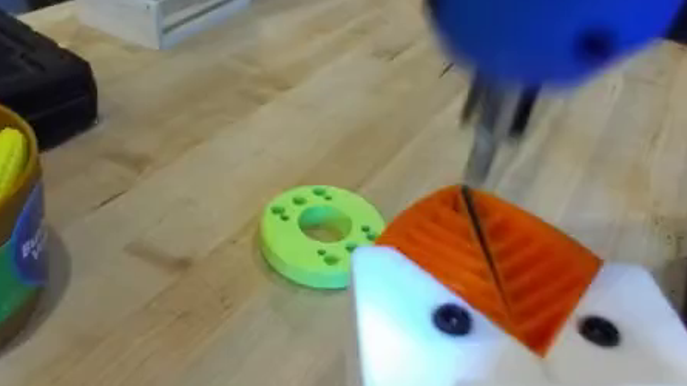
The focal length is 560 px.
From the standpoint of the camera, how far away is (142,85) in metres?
0.536

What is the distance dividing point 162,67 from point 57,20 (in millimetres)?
157

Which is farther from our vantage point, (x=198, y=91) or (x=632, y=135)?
(x=632, y=135)

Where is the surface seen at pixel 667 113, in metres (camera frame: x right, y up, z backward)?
(0.364, 0.089, -0.641)

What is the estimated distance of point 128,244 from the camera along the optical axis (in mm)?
377

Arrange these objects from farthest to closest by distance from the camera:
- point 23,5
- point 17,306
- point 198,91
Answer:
point 23,5, point 198,91, point 17,306

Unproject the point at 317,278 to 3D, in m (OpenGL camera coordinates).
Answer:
(-0.017, -0.055, -0.361)

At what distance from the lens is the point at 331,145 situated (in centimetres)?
49.9

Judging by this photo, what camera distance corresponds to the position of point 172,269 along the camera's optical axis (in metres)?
0.365

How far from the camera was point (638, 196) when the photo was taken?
504mm

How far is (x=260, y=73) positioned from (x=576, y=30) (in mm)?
536

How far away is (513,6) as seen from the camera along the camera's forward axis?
2.92 inches

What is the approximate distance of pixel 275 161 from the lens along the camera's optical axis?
472 millimetres

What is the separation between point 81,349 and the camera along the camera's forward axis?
1.022ft

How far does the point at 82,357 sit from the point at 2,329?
0.043 metres

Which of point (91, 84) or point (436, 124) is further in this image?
point (436, 124)

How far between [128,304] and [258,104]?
25.7 centimetres

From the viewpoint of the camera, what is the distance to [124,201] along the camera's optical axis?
408 millimetres

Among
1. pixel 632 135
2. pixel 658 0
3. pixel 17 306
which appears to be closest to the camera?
pixel 658 0

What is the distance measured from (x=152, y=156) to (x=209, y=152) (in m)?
0.046

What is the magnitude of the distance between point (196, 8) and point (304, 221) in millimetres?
359

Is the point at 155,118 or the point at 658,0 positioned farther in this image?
the point at 155,118

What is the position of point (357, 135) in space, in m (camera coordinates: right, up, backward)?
(0.013, 0.054, -0.518)
